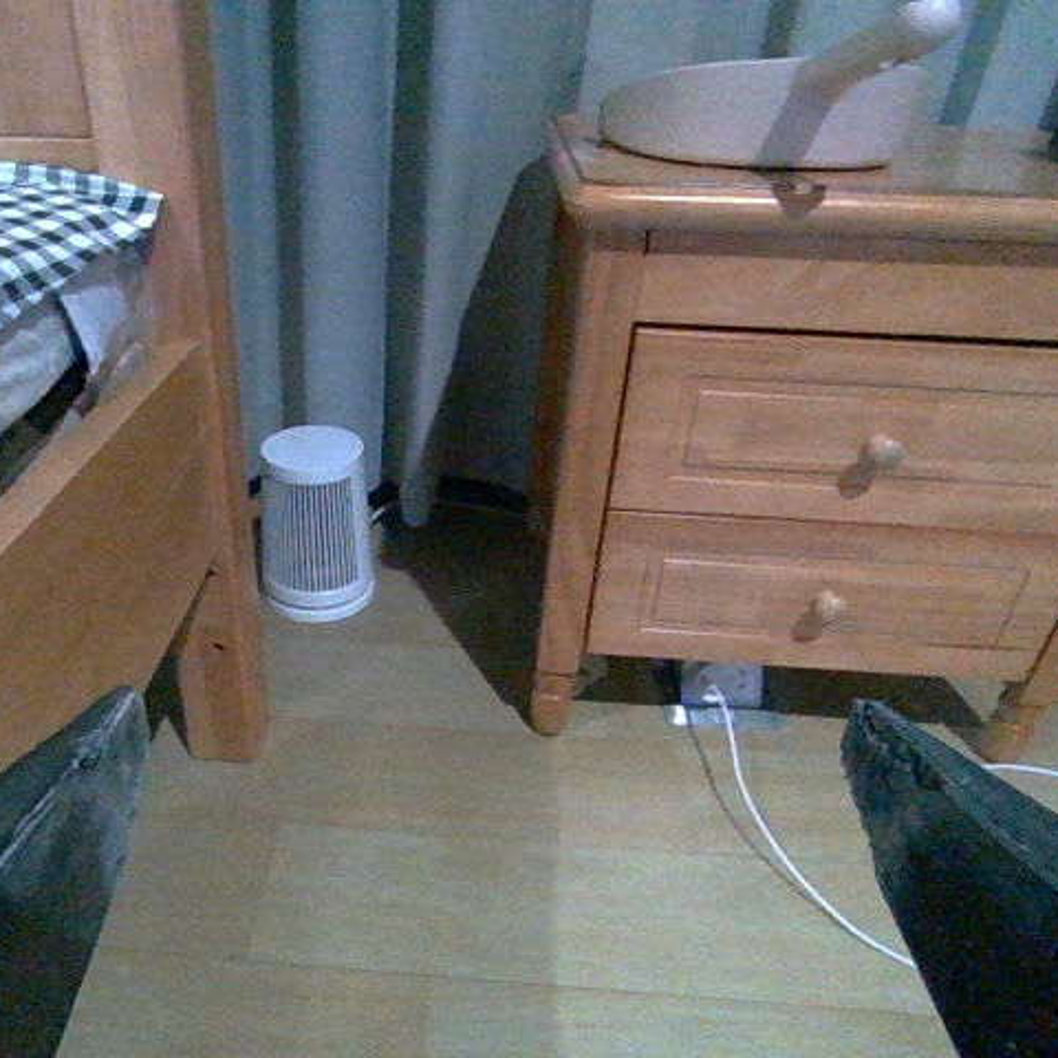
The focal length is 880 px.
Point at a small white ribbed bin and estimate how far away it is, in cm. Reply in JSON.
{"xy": [316, 556], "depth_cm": 92.3}
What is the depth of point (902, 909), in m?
0.090
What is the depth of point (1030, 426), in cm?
62.2
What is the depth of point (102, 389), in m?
0.478
